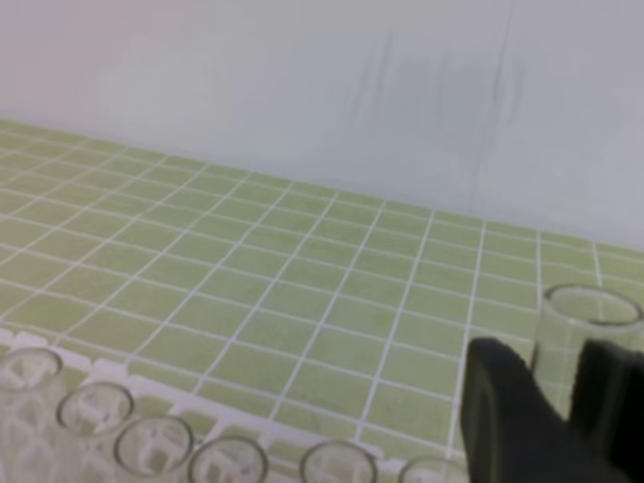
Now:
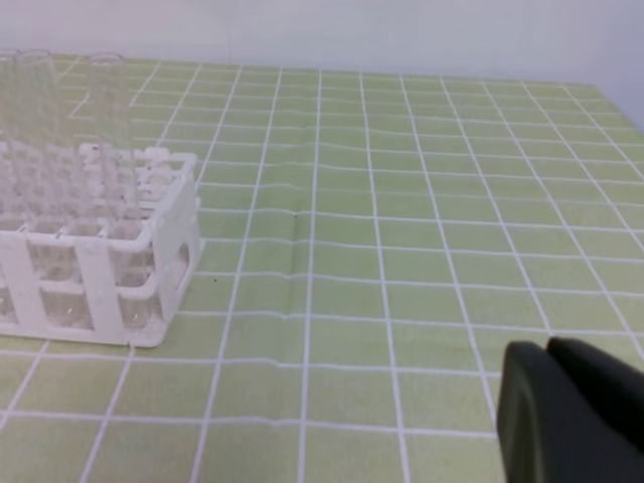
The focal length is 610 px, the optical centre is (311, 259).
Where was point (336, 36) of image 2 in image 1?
[622, 205]
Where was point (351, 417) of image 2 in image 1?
out of view
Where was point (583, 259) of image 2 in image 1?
out of view
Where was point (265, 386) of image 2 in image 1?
out of view
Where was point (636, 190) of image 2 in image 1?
out of view
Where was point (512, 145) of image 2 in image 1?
out of view
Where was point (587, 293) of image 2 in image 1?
out of view
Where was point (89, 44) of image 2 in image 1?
[305, 172]
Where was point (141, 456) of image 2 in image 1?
out of view
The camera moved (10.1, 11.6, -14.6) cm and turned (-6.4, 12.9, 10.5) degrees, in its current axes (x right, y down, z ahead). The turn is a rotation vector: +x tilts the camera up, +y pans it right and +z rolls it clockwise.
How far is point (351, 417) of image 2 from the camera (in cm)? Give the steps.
Match in image 1: out of view, so can't triangulate
Estimated depth ≈ 30.4 cm
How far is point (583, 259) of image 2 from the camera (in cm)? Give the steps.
Match in image 1: out of view, so can't triangulate
Estimated depth ≈ 43.4 cm
